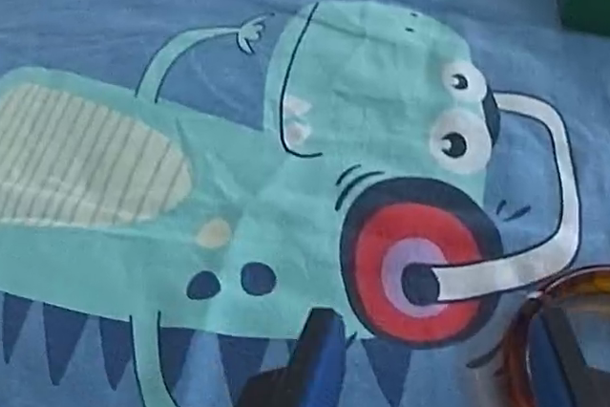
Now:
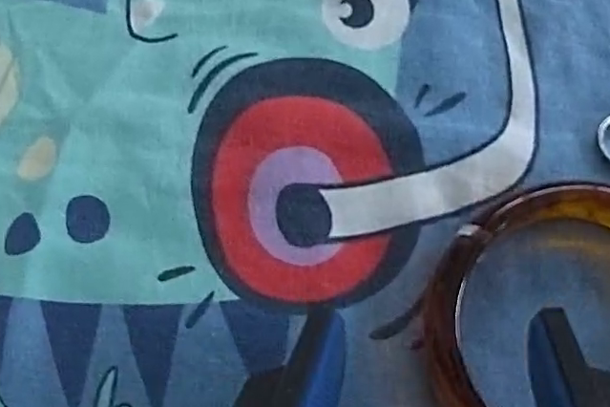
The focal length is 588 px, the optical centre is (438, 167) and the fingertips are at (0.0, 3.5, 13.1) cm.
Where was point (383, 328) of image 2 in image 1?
[475, 360]
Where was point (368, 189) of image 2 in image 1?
[465, 269]
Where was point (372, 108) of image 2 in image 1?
[467, 215]
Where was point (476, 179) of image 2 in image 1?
[539, 264]
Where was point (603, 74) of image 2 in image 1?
out of view
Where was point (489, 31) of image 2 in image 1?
[547, 162]
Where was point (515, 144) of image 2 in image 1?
[565, 241]
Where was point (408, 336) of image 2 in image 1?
[492, 366]
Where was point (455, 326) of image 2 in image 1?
[525, 360]
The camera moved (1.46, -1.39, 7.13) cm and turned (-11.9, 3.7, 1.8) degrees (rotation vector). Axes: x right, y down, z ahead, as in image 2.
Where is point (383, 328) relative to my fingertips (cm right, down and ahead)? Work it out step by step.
In image 1: (475, 360)
Lens distortion: small
With the camera's turn undone = (475, 360) rotated by (11.9, -3.7, -1.8) degrees = (440, 231)
Shift in y = 231 − 328 = -97 px
Pixels from centre = 231 − 167 = 64 px
Depth = (focal length × move down − pixels from centre × move ahead) / shift = (588 × (-1.39) − 64 × 7.13) / (-97) = (-817.32 − 456.32) / (-97) = -1273.64 / (-97) = 13.1 cm
Right of the camera = (x − centre x) × depth / focal length = (383 − 438) × 13.1 / 588 = -1.2 cm
Down from the camera = (y − centre y) × depth / focal length = (328 − 167) × 13.1 / 588 = 3.6 cm
From the fingertips = (right, down, depth) − fingertips = (-1.2, 3.6, 13.1) − (0.0, 3.5, 13.1) = (-1.2, 0.1, 0.0) cm
Between the fingers? yes
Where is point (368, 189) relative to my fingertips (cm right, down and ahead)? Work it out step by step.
In image 1: (465, 269)
Lens distortion: small
With the camera's turn undone = (465, 269) rotated by (11.9, -3.7, -1.8) degrees = (428, 146)
Shift in x = 428 − 368 = 60 px
Pixels from centre = 428 − 438 = -10 px
Depth = (focal length × move right − pixels from centre × move ahead) / shift = (588 × 1.46 − (-10) × 7.13) / 60 = (858.48 − (-71.3)) / 60 = 929.78 / 60 = 15.5 cm
Right of the camera = (x − centre x) × depth / focal length = (368 − 438) × 15.5 / 588 = -1.8 cm
Down from the camera = (y − centre y) × depth / focal length = (189 − 167) × 15.5 / 588 = 0.6 cm
From the fingertips = (right, down, depth) − fingertips = (-1.8, 0.6, 15.5) − (0.0, 3.5, 13.1) = (-1.8, -2.9, 2.4) cm
Between the fingers? no
